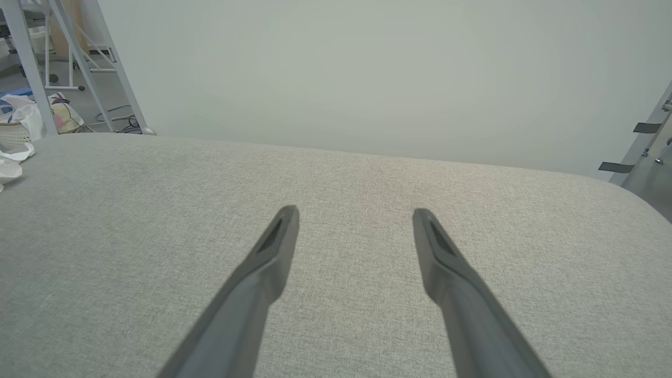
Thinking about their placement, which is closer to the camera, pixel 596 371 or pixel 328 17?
pixel 596 371

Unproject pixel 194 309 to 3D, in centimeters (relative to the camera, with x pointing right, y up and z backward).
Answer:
(-11.5, -9.8, -23.8)

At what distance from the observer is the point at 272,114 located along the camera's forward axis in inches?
27.57

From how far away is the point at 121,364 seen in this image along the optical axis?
8.16 inches

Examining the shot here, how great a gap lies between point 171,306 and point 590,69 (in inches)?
27.73

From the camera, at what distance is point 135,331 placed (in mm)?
225

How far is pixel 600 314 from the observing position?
230 millimetres

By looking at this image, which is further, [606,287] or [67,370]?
[606,287]

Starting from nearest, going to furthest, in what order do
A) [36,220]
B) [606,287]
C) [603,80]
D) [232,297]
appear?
[232,297], [606,287], [36,220], [603,80]

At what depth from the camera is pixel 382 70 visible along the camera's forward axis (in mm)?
572

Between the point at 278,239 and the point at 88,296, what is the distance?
10.35 inches

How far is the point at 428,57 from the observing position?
53.6 cm

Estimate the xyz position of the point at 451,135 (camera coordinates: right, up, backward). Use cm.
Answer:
(24.9, 11.5, -61.6)

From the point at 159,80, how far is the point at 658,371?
0.957 meters

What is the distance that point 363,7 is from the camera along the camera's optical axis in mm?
514

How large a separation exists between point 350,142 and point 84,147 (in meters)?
0.501

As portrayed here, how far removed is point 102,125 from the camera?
1.436 meters

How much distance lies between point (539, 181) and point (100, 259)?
1.777 ft

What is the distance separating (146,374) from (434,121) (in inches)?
23.50

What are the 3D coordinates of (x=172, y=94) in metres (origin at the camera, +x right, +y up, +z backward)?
(-0.416, 0.240, -0.740)

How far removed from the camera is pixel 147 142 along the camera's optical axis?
1.651ft

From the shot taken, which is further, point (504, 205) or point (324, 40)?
point (324, 40)

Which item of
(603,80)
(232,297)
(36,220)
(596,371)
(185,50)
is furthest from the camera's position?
(185,50)
